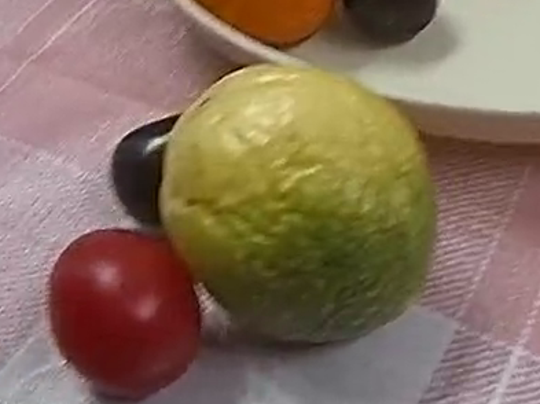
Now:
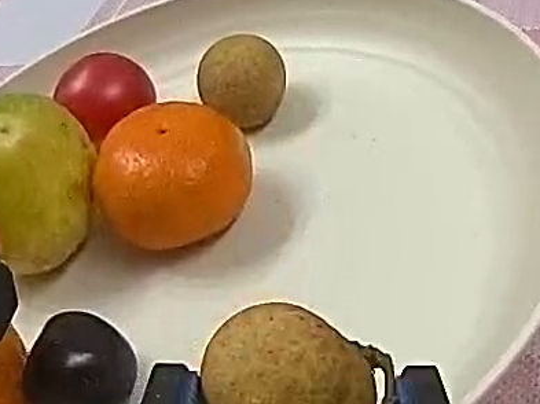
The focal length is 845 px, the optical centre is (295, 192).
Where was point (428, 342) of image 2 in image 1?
out of view
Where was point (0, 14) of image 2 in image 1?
out of view
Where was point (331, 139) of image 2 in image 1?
out of view
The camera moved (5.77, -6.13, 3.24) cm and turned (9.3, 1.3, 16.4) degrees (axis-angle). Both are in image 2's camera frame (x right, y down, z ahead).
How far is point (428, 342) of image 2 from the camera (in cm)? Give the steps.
In image 1: out of view, so can't triangulate
Depth ≈ 18.1 cm
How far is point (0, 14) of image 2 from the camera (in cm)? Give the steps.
In image 1: out of view, so can't triangulate
Depth ≈ 38.8 cm
